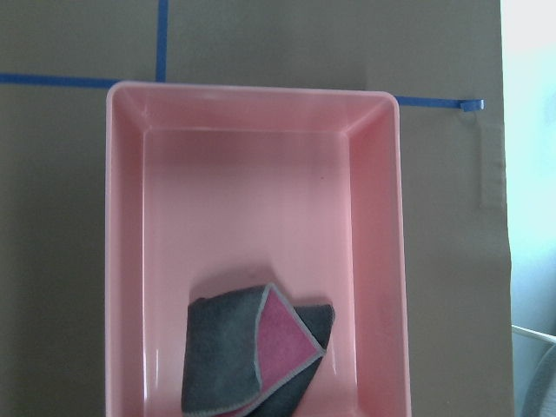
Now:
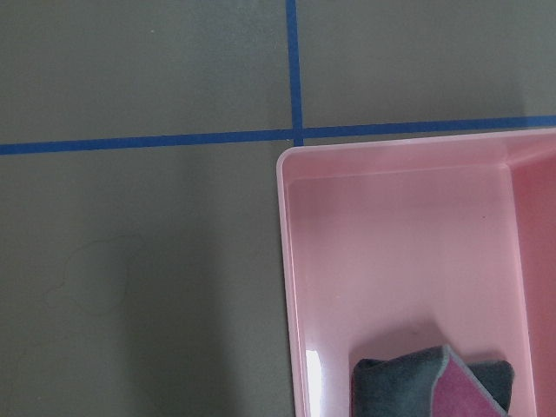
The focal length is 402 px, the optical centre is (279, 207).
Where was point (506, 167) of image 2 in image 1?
[345, 135]
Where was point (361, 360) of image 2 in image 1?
[198, 298]
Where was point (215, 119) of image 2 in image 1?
[79, 64]
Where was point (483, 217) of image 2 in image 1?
[322, 178]
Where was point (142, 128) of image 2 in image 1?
[4, 65]
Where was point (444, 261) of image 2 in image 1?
[284, 214]
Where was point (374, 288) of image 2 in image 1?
[218, 234]
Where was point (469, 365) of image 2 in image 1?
[295, 306]
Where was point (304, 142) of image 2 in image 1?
hidden
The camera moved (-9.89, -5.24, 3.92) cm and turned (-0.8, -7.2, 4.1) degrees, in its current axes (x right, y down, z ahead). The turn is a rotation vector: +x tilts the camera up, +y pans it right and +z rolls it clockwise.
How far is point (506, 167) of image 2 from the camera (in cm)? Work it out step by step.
Same point in image 1: (345, 135)
Lens distortion: small
Corrected for the turn = (345, 135) rotated by (0.8, 7.2, -4.1) degrees = (393, 121)
Parallax in x = 393 − 506 = -113 px
Pixels from centre = 393 − 279 = 114 px
Depth = (focal length × move right − pixels from centre × move ahead) / parallax = (402 × (-9.89) − 114 × 3.92) / (-113) = (-3975.78 − 446.88) / (-113) = -4422.66 / (-113) = 39.1 cm
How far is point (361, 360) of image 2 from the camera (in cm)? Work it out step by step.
Same point in image 1: (198, 298)
Lens distortion: small
Corrected for the turn = (198, 298) rotated by (0.8, 7.2, -4.1) degrees = (256, 294)
Parallax in x = 256 − 361 = -105 px
Pixels from centre = 256 − 279 = -23 px
Depth = (focal length × move right − pixels from centre × move ahead) / parallax = (402 × (-9.89) − (-23) × 3.92) / (-105) = (-3975.78 − (-90.16)) / (-105) = -3885.62 / (-105) = 37.0 cm
